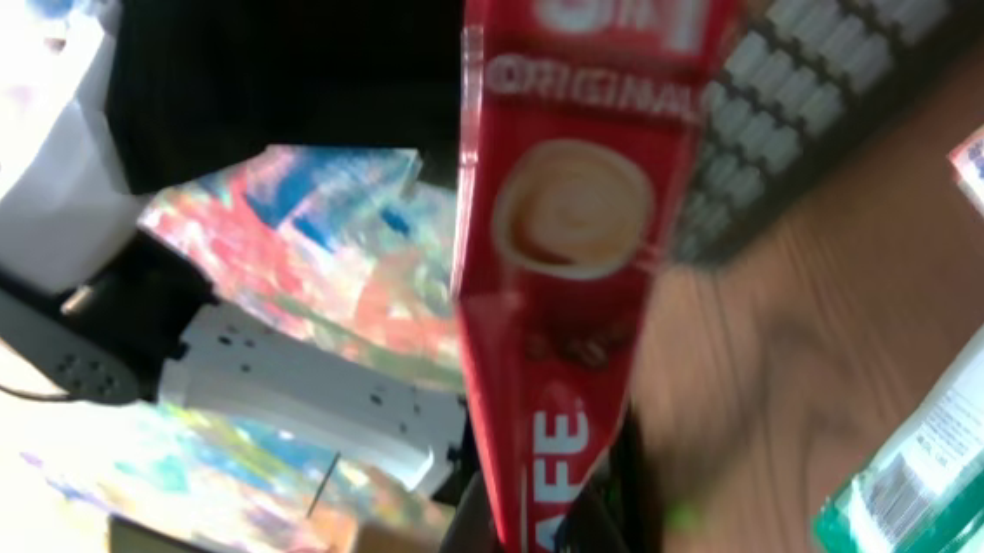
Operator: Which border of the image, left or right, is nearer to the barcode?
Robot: Right.
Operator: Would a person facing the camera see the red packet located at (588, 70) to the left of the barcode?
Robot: No.
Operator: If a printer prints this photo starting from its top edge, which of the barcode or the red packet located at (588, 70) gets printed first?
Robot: The red packet.
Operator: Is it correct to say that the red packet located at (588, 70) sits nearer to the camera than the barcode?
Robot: Yes.
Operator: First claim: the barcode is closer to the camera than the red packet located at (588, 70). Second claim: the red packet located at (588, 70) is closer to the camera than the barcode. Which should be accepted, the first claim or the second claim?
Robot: The second claim.
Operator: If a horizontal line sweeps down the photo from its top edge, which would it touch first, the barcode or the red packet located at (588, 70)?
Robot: The red packet.
